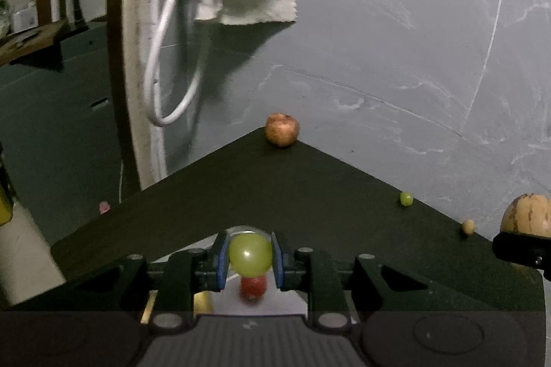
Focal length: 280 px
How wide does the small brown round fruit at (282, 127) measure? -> approx. 62 mm
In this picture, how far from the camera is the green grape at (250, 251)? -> approx. 142 mm
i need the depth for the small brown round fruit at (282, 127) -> approx. 503 mm
